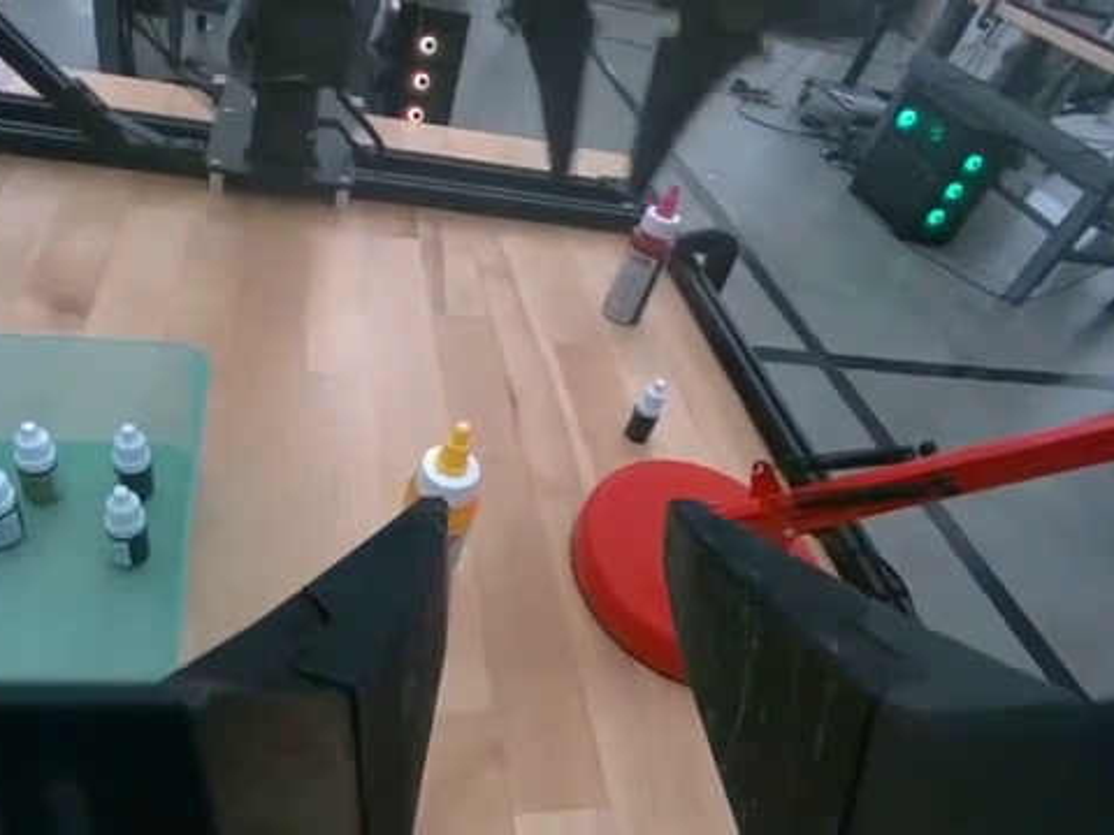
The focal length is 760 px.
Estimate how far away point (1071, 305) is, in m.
3.319
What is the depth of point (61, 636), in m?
0.342
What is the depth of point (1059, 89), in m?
3.420
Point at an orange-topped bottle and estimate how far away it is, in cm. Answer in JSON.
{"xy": [446, 478], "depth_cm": 33.8}
